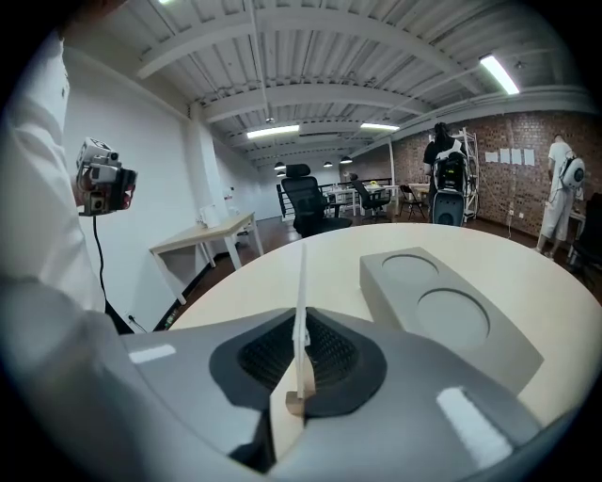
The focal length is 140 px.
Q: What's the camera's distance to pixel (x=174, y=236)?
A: Roughly 1.30 m
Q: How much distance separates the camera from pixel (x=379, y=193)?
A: Roughly 2.79 m
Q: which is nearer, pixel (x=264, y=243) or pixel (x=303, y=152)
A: Pixel (x=264, y=243)
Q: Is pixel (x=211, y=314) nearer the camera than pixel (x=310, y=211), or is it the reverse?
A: Pixel (x=211, y=314)
